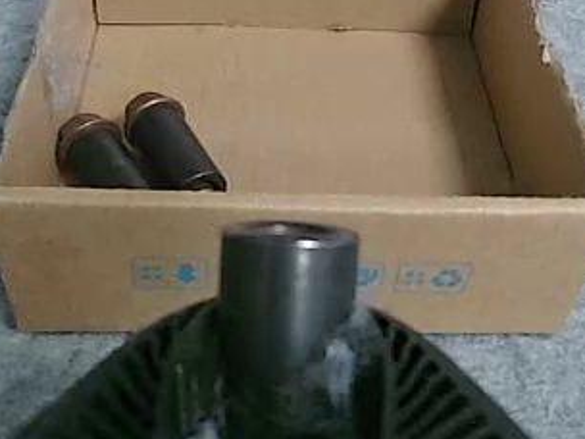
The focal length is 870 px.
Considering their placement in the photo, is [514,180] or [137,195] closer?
[137,195]

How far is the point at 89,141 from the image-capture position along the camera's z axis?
0.859 feet

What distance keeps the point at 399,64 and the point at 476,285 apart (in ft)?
0.41

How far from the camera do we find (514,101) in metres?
0.29

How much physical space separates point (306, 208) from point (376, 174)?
8.5cm

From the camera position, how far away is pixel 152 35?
32.9 centimetres

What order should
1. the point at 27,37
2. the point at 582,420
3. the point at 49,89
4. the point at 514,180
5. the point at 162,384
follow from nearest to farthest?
1. the point at 162,384
2. the point at 582,420
3. the point at 49,89
4. the point at 514,180
5. the point at 27,37

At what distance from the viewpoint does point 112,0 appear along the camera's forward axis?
32.4 cm

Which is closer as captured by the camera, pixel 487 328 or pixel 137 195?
pixel 137 195

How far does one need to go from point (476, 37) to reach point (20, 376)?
0.21 m

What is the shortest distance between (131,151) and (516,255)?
0.12 metres

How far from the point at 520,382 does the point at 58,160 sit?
0.15 metres

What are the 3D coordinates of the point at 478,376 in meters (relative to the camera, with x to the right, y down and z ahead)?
(0.050, 0.042, 0.234)

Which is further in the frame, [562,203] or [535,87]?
[535,87]

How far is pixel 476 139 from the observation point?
299 mm

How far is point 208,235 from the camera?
0.21 metres

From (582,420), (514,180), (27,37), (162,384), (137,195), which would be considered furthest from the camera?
(27,37)

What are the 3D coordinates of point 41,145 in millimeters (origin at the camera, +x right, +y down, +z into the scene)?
(-71, -21, 248)

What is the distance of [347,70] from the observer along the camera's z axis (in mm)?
322

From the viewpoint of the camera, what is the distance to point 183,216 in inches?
8.02

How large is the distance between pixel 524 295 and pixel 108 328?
0.11m

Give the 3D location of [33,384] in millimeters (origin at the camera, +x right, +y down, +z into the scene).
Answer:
(-65, 41, 226)

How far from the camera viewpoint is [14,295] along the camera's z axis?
8.80 inches
